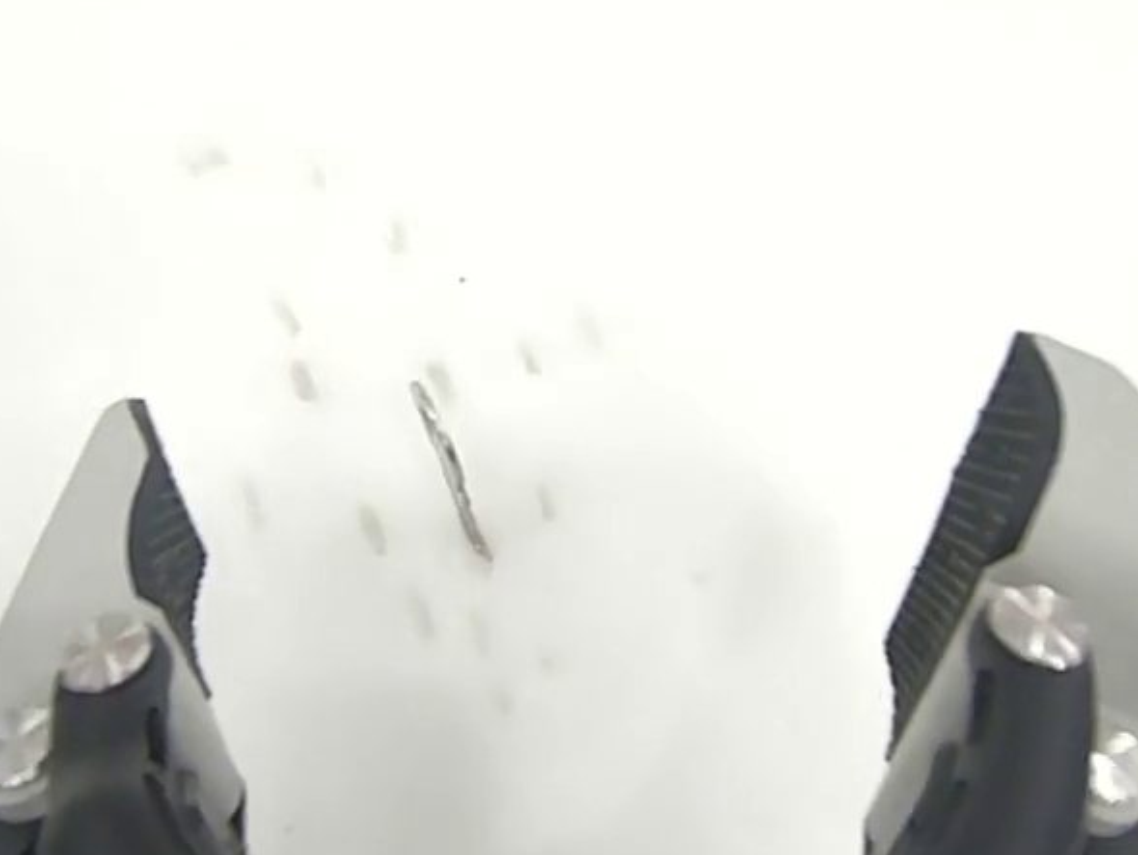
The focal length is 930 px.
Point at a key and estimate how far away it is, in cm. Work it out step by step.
Pixel: (454, 468)
Endpoints: (417, 381), (486, 561)
Apparent size = sqrt((486 - 417)^2 + (561 - 381)^2) = 193 px
Physical size: about 3.6 cm
Depth = focal length * physical size / apparent size = 930 * 3.6 / 193 = 17.3 cm
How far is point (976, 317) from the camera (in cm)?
19.2
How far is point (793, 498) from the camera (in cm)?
17.6
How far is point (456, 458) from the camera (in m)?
0.17
